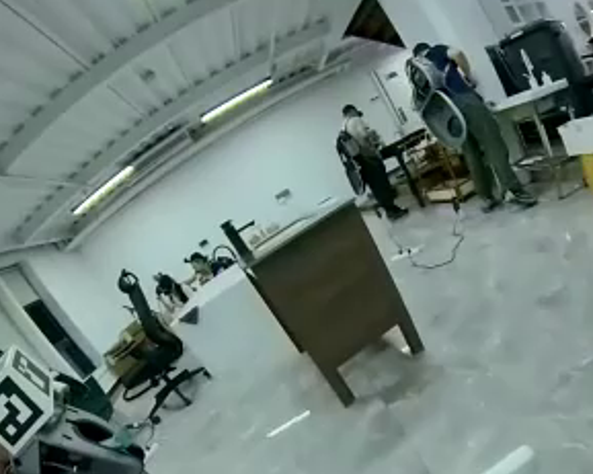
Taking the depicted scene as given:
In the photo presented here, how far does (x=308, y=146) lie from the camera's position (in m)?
5.126

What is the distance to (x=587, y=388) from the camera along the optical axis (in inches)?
24.70

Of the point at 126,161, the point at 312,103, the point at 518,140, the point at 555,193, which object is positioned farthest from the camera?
the point at 312,103

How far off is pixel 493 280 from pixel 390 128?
4.351 metres

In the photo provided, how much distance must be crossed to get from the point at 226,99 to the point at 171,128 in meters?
0.930

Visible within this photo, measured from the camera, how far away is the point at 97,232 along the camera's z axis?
4843 mm

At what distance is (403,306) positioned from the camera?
124.3 centimetres

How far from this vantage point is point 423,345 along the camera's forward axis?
4.250ft

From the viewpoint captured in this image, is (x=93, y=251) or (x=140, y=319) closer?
(x=140, y=319)

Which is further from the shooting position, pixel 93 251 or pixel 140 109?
pixel 93 251

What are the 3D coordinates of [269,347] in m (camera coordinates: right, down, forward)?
(-0.214, 0.835, 2.259)

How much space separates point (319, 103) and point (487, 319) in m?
4.695

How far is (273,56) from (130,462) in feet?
15.534

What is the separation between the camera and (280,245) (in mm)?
1109

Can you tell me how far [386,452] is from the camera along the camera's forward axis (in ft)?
2.787

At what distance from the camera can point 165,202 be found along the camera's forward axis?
4.916m

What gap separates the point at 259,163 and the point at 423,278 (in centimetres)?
368.2

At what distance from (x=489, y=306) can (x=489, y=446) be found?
0.769m

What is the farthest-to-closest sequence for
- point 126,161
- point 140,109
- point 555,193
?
point 126,161, point 140,109, point 555,193

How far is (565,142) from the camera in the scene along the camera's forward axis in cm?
181.4

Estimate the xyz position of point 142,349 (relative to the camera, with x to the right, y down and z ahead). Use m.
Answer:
(-1.197, 0.800, 2.142)

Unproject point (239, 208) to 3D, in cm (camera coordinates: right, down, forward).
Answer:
(-89.7, -46.5, 498.8)

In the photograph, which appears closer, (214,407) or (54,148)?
(214,407)
